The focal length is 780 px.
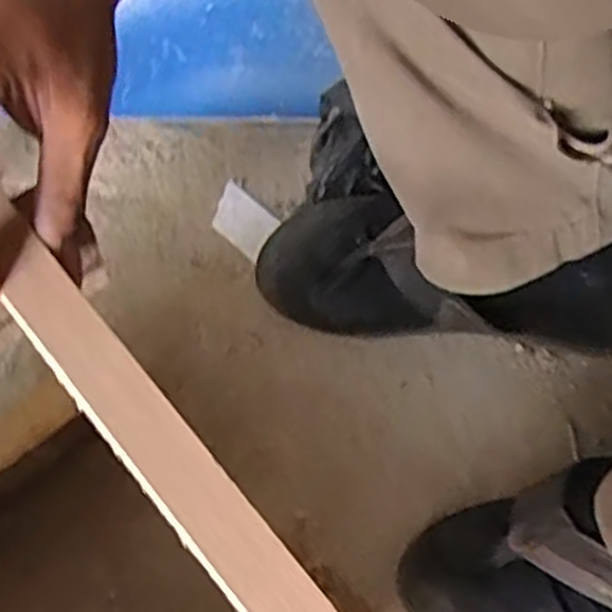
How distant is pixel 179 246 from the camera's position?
593mm

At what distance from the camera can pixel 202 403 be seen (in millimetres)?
531

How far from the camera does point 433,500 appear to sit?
516 mm

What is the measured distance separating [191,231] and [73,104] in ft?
1.004

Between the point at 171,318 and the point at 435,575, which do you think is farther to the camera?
the point at 171,318

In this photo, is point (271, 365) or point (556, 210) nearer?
point (556, 210)

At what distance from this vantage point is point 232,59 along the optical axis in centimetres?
64.2

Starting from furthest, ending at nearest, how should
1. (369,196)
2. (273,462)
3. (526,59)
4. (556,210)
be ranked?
(369,196)
(273,462)
(556,210)
(526,59)

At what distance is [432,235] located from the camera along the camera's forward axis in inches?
17.64

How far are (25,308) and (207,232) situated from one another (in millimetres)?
311

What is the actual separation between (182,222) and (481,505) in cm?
30.2

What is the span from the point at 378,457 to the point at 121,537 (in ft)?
0.586

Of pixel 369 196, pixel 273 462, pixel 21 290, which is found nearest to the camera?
pixel 21 290

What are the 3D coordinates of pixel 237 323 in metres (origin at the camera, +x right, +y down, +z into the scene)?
(-0.050, 0.013, 0.565)

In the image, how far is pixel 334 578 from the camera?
1.593ft

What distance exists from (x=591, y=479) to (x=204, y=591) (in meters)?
0.245

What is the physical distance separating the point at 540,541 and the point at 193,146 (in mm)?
389

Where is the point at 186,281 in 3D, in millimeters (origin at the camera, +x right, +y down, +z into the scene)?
(-89, -18, 578)

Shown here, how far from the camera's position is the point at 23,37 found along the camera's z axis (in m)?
0.277

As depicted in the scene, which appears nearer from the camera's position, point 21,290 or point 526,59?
point 21,290

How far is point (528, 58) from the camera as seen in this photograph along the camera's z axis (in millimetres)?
340

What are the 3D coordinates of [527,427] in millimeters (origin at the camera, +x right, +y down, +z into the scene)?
(154, 85, 552)

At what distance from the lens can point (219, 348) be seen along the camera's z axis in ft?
1.811
